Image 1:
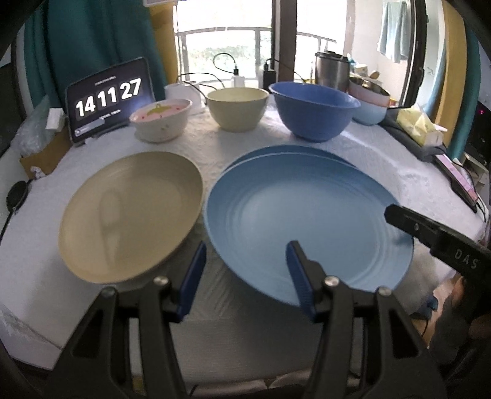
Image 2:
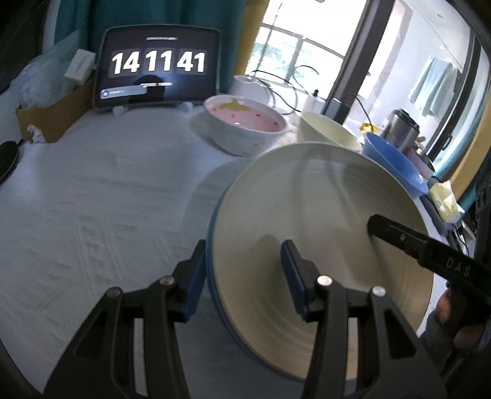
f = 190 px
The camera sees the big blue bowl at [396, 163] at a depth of 304 millimetres.
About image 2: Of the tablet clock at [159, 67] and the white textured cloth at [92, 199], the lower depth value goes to the white textured cloth.
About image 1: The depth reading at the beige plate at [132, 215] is 192 millimetres.
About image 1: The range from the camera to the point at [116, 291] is 64 millimetres.
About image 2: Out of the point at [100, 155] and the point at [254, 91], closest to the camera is the point at [100, 155].
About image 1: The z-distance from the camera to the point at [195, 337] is 112 millimetres.
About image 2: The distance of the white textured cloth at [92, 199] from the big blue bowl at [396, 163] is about 517 millimetres.
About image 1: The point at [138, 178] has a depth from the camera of 232 millimetres.
